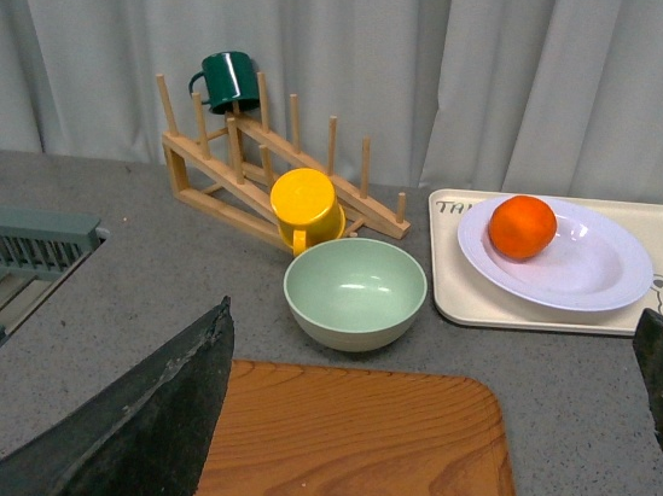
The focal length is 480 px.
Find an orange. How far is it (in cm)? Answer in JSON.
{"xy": [522, 225], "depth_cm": 55.5}
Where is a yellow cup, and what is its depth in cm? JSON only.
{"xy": [304, 203], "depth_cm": 49.8}
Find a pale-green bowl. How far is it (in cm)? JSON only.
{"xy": [355, 291], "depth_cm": 52.1}
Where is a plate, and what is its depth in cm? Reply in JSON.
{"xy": [594, 267], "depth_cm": 60.0}
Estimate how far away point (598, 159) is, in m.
0.707
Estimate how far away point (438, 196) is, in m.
0.727
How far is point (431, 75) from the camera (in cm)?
66.5
